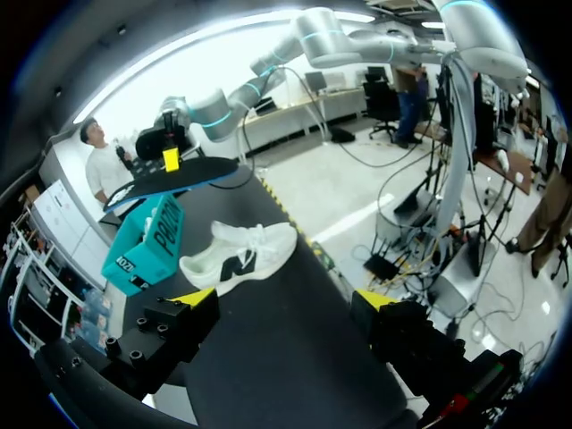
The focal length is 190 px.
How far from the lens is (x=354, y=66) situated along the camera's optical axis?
115.71 inches

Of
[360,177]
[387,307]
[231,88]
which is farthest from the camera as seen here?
[231,88]

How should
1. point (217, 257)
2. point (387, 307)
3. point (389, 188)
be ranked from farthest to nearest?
point (389, 188) > point (217, 257) > point (387, 307)

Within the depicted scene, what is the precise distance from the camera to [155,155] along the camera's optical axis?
30.9cm

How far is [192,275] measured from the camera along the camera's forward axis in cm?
37.6

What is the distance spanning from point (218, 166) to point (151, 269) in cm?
45.4

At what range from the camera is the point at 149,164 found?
2.254 meters

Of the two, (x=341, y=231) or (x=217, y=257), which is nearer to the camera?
(x=217, y=257)

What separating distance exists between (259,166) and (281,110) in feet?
3.214

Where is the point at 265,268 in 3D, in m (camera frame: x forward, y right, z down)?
(0.419, -0.045, 0.113)

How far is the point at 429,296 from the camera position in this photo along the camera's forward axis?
733mm

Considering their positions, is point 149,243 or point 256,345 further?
point 149,243

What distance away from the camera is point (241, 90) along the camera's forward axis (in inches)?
20.24

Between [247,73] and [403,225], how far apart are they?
3160 mm

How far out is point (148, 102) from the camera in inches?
78.61

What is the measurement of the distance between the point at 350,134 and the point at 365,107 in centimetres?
169.2

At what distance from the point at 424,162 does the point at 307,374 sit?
8.560 ft

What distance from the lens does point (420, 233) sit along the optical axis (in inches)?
34.45

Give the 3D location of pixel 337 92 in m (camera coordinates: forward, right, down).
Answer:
(2.658, 0.902, -2.201)

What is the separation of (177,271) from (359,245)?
107.2cm

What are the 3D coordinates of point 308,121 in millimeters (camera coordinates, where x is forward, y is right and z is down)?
(3366, 460, -1919)

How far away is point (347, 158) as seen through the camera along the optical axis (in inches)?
95.02
